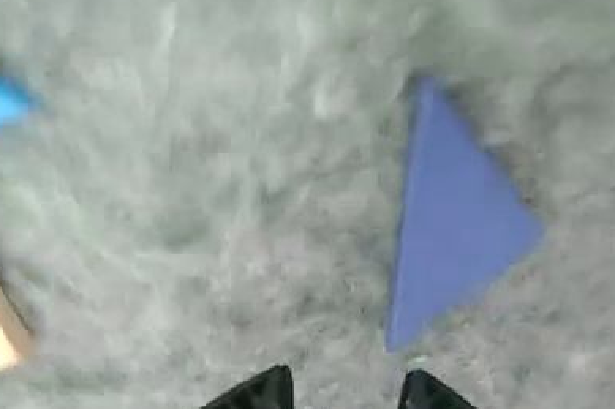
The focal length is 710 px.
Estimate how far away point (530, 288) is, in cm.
18.1
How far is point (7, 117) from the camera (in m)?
0.166
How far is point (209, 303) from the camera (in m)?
0.185
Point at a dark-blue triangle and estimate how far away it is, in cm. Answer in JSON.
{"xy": [457, 217], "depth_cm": 17.1}
